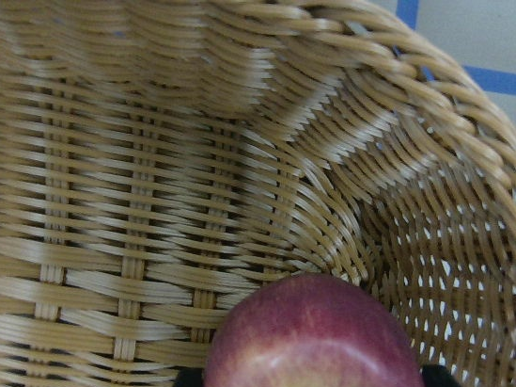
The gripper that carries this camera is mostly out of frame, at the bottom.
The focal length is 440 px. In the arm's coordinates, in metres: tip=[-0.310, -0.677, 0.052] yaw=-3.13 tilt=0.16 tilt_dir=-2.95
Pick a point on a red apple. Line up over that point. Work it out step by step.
Red apple: pixel (313, 358)
Going straight down, the gripper lands at: (310, 383)
Gap right in the image: about -0.006 m
Gap up in the image: about 0.022 m
Image right, in the arm's axes = (cos(yaw), sin(yaw)) = (cos(-3.13), sin(-3.13)) = (-1.000, -0.012)
Image up, in the arm's axes = (-sin(yaw), cos(yaw)) = (0.012, -1.000)
Move = gap right * image right + gap up * image up = -0.006 * (-1.000, -0.012) + 0.022 * (0.012, -1.000) = (0.006, -0.022) m
Target = tip + move = (-0.310, -0.677) + (0.006, -0.022) = (-0.304, -0.699) m
Length of the move = sqrt(0.006^2 + (-0.022)^2) = 0.023 m
Lined up before the move (within 0.02 m)? 0.023 >= 0.02, so no
